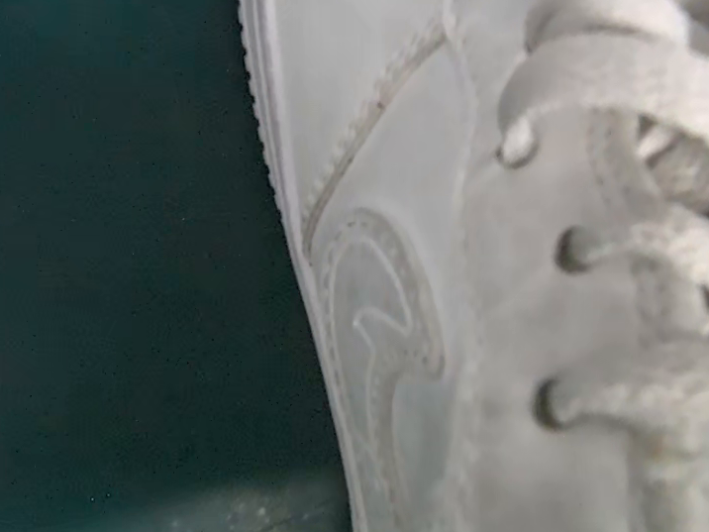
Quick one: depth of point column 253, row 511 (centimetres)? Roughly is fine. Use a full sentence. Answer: The distance from the camera to point column 253, row 511 is 16 cm.
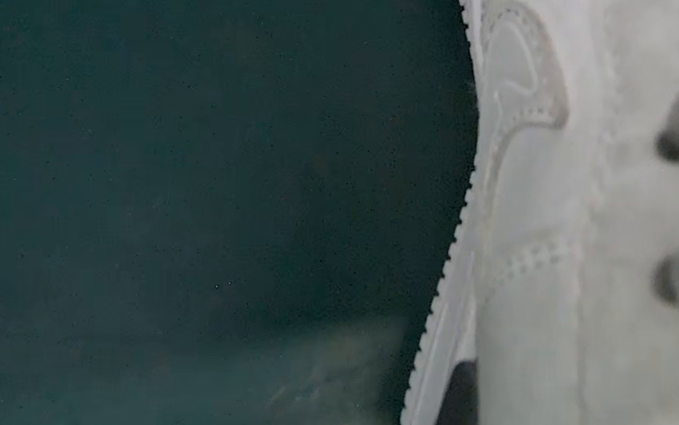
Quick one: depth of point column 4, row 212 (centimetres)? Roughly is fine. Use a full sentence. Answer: The distance from the camera to point column 4, row 212 is 16 cm.
